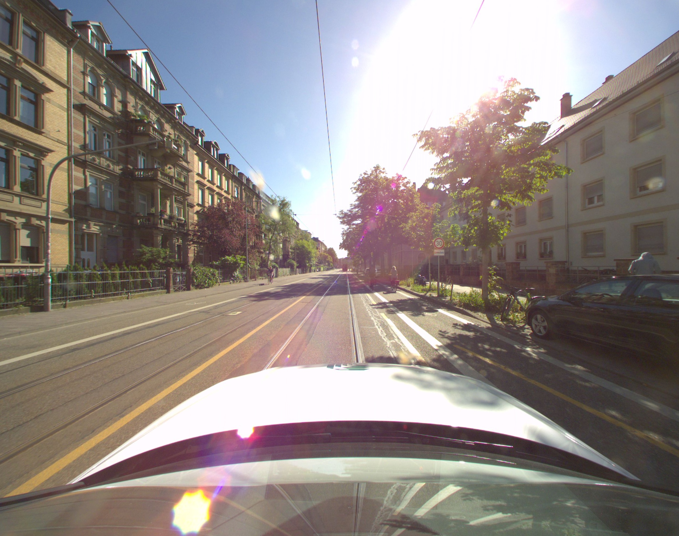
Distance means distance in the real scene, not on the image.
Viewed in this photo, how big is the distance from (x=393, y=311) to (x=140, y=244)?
22.2 metres

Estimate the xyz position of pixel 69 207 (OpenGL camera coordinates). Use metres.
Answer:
(-16.77, 3.57, -15.51)

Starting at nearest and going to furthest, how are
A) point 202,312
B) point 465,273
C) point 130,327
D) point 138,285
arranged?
point 130,327 → point 202,312 → point 138,285 → point 465,273

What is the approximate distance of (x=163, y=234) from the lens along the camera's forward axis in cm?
2265

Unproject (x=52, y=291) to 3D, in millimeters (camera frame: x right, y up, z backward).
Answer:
(-10661, -916, -9275)

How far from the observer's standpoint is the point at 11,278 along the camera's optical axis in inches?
338

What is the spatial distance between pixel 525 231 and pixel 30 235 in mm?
33117

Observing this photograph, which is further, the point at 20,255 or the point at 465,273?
the point at 465,273

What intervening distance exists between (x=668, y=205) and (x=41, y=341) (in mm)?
23156

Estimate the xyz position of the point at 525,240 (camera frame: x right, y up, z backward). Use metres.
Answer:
(15.36, 2.13, -21.50)

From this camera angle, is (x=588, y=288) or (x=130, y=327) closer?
(x=588, y=288)

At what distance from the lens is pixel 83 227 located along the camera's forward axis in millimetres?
16400

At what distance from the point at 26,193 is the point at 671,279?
24.2 m

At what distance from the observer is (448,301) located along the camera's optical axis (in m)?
10.6

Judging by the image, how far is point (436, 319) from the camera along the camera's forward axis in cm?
771

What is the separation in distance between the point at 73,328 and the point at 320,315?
6725 mm

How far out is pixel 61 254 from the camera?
48.9ft

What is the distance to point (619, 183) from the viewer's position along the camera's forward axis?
14072 millimetres

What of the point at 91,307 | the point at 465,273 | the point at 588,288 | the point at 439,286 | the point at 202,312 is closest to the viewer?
the point at 588,288

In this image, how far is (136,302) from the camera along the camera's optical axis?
11.5 meters

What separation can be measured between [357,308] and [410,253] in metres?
32.8

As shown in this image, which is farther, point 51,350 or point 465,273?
point 465,273

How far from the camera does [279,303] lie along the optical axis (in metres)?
11.1
